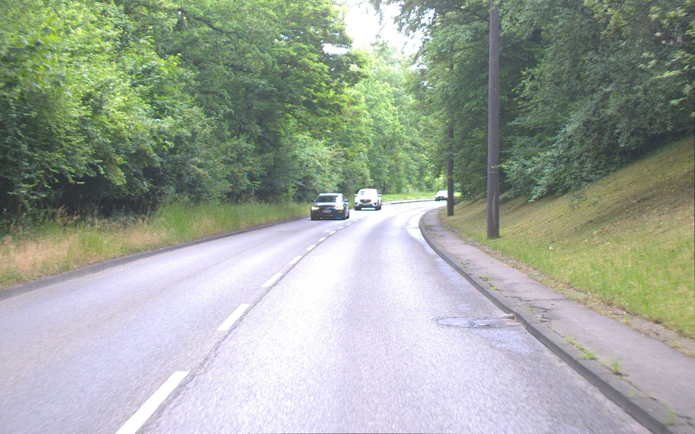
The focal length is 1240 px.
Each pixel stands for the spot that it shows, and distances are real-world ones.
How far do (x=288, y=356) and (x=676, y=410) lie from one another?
14.8ft

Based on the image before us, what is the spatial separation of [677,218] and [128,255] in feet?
35.5

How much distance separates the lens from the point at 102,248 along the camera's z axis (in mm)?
23197

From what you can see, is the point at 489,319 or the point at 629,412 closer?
the point at 629,412

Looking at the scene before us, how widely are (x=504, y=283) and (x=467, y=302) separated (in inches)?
103

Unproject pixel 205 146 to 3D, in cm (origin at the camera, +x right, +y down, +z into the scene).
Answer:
(-479, -225, 4240)

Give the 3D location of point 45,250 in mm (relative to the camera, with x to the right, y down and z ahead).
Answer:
(-4907, 614, 20297)

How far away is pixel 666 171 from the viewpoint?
3223cm

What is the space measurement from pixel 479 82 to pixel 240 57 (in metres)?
11.5

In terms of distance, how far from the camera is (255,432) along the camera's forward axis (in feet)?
26.0

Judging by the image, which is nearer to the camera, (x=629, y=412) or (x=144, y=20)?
(x=629, y=412)

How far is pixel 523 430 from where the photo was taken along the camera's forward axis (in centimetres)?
809

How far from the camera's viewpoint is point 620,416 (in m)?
8.53

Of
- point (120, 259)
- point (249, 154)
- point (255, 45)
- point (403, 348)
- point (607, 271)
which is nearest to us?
point (403, 348)

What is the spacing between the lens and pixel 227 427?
8086 millimetres

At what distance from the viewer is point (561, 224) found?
104 feet

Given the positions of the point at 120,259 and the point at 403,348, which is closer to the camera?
the point at 403,348

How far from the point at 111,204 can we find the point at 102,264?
13.9m

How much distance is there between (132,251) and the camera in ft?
84.7

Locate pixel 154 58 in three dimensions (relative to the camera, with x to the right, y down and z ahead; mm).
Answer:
(-5507, -4402, 35706)

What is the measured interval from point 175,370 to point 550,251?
15756mm

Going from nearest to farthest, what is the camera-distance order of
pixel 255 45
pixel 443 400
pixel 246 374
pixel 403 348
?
pixel 443 400 < pixel 246 374 < pixel 403 348 < pixel 255 45

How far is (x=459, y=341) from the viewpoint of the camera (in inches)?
502
